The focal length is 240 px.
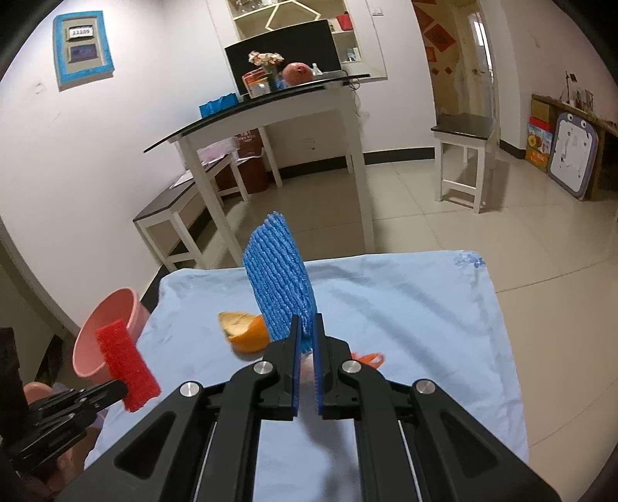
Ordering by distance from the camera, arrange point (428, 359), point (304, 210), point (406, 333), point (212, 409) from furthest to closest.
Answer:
point (304, 210)
point (406, 333)
point (428, 359)
point (212, 409)

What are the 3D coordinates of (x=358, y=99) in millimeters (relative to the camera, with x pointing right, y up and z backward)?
(398, 1264, -1509)

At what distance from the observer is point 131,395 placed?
15.1cm

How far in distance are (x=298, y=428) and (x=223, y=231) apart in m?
0.93

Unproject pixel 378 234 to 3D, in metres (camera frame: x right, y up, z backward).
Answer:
(0.358, 0.140, -1.157)

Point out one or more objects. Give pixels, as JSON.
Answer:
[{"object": "blue foam fruit net", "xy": [280, 277]}]

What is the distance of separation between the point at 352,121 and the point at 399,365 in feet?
2.35

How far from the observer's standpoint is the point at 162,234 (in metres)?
1.27

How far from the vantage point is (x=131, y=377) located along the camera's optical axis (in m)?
0.16

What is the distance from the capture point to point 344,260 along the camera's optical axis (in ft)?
1.07

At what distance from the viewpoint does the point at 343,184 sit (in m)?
1.67

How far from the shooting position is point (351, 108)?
62.8cm

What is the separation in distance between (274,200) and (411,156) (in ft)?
4.02

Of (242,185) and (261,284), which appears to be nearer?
(261,284)

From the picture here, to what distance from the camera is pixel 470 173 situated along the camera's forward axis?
1.43 m

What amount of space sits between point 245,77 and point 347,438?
1803 mm

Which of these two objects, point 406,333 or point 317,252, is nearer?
point 406,333

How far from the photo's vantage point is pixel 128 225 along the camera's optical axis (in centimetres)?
100.6
